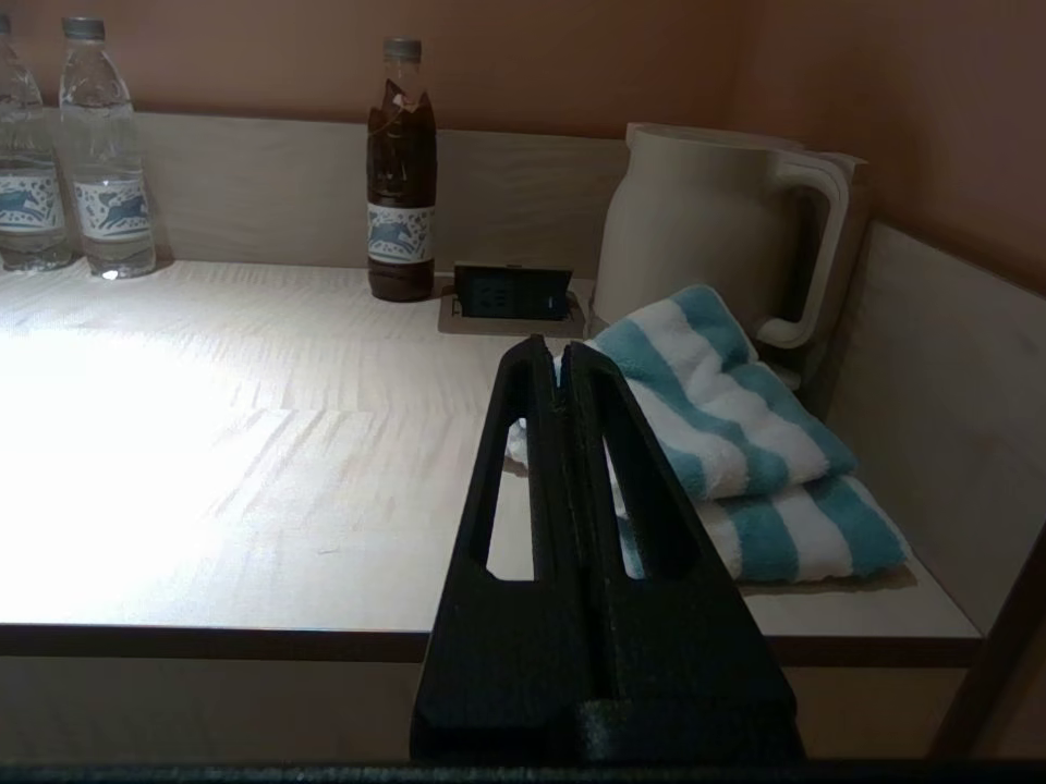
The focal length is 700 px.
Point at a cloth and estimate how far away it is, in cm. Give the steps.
Pixel: (733, 436)
Endpoints: (658, 301), (831, 578)
Apparent span = √((831 − 658)² + (578 − 301)²) = 327 px
Physical span ≈ 18.8 cm
Distance = focal length × physical span / apparent span = 700 × 18.8 / 327 = 40.2 cm
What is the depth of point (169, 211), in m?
0.737
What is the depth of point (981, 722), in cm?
34.9
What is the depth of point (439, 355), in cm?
58.0
